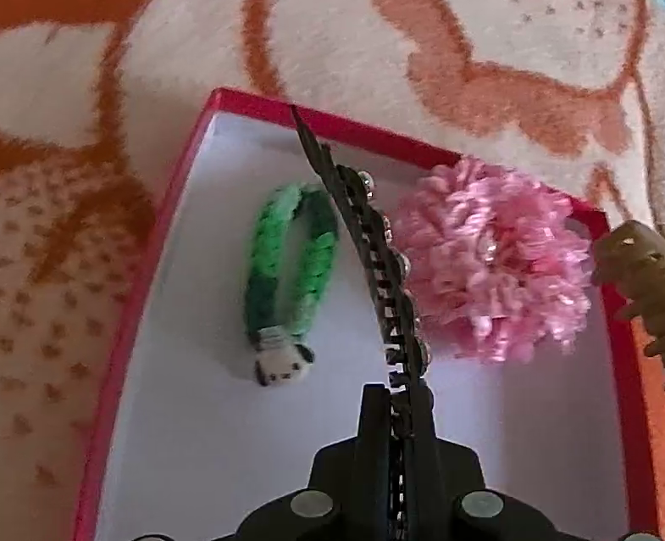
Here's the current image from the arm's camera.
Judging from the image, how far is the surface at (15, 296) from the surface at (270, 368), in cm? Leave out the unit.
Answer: 10
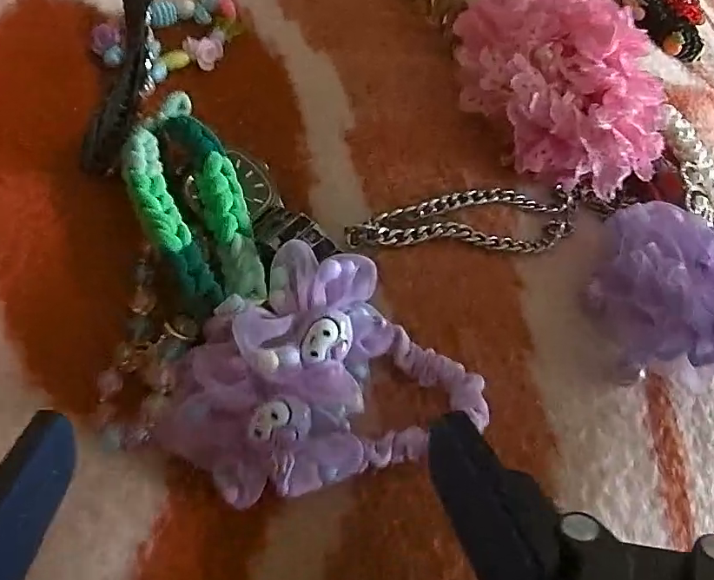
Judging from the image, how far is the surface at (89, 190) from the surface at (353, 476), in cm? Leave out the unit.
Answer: 12
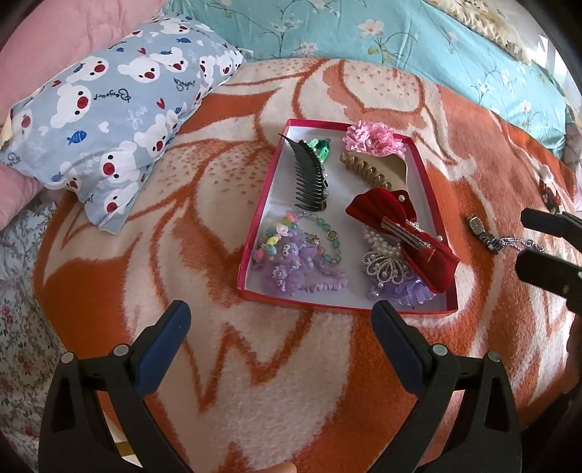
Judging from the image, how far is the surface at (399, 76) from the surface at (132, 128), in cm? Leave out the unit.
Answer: 57
